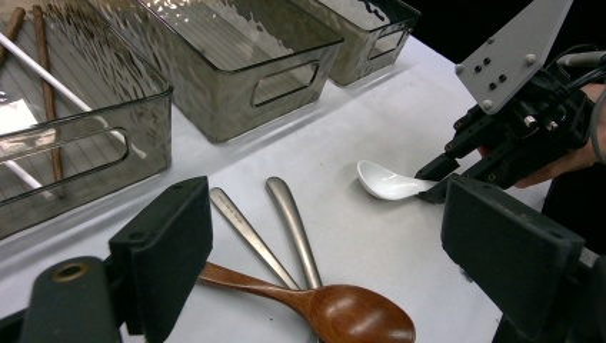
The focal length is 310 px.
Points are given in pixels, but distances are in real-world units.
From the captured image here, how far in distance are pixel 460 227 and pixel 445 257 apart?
205 millimetres

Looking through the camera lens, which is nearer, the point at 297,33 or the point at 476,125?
the point at 476,125

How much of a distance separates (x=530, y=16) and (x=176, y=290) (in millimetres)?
247

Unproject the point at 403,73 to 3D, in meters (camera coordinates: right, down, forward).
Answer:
(0.153, -0.150, 0.469)

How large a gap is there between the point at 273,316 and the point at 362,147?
196mm

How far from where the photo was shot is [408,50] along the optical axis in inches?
20.86

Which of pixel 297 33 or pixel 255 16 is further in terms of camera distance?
pixel 255 16

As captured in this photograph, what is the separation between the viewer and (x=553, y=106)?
20.7cm

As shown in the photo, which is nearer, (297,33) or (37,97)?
(37,97)

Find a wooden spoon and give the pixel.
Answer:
(322, 303)

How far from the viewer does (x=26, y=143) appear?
151mm

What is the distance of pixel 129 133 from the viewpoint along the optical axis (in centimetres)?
19.2

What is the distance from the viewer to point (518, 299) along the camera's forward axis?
0.233 ft

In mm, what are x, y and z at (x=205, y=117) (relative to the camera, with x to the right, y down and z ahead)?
(-83, -46, 263)

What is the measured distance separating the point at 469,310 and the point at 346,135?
19.7 centimetres

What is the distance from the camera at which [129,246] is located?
61 millimetres

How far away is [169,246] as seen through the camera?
0.070 metres

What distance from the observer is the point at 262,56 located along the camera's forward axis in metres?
0.385
